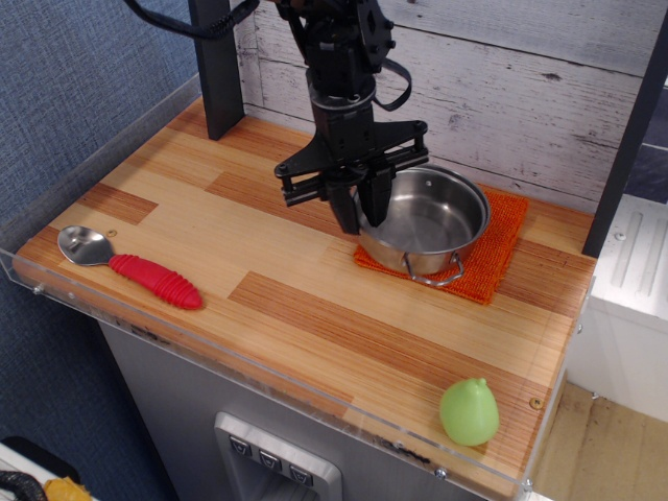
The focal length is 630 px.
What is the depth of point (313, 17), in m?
0.366
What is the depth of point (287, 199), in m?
0.413
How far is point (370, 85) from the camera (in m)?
0.370
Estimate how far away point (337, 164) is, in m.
0.398
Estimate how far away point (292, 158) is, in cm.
40.8
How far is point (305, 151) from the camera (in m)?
0.410
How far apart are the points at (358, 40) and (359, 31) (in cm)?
0.6
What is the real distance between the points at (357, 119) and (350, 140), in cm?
1.5
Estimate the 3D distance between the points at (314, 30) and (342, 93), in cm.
3.7
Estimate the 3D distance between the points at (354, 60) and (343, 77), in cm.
1.2
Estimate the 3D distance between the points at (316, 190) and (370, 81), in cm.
8.1
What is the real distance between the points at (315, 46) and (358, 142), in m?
0.068
